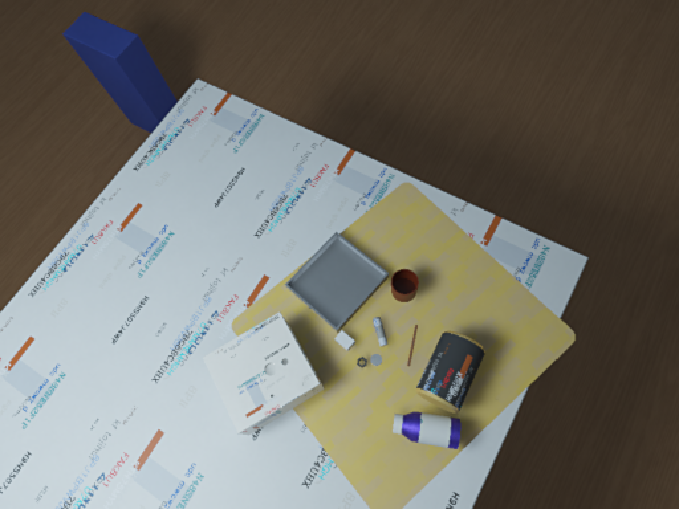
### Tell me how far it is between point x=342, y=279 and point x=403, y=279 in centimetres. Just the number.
11.1

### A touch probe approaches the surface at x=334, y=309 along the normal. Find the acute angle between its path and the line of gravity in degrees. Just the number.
0

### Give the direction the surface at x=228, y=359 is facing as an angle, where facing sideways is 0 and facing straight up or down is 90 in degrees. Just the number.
90

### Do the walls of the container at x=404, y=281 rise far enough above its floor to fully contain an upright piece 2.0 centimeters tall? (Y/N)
Y

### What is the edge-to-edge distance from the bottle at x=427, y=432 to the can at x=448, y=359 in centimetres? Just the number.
0.7

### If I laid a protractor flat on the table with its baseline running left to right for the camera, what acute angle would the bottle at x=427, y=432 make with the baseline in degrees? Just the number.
10

